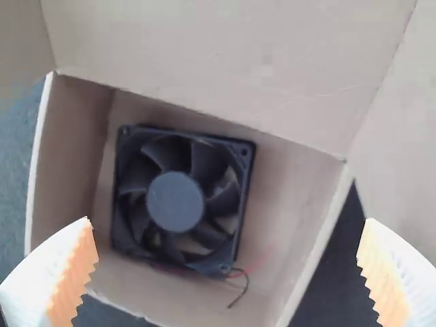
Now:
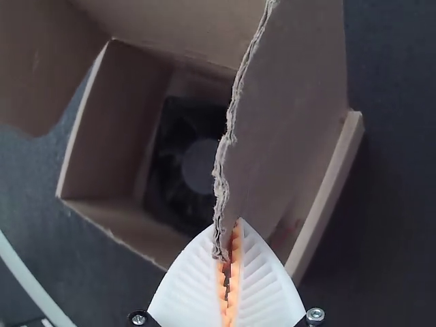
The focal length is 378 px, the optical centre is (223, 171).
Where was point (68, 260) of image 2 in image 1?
hidden
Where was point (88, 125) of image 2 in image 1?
[41, 183]
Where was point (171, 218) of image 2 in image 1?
[144, 256]
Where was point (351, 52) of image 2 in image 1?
hidden
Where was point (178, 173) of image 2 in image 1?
[143, 210]
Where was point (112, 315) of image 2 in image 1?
out of view
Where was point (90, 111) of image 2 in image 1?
[41, 168]
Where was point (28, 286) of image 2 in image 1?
out of view
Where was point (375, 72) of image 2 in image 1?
hidden
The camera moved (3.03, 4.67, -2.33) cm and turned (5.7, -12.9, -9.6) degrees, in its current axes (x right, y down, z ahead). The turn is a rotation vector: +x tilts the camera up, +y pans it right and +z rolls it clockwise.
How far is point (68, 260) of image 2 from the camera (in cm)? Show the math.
In image 1: hidden, so can't triangulate
Estimated depth: about 36.8 cm
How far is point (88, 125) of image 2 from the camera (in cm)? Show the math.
In image 1: (41, 183)
Lens distortion: too large to triangulate
Estimated depth: about 24.6 cm
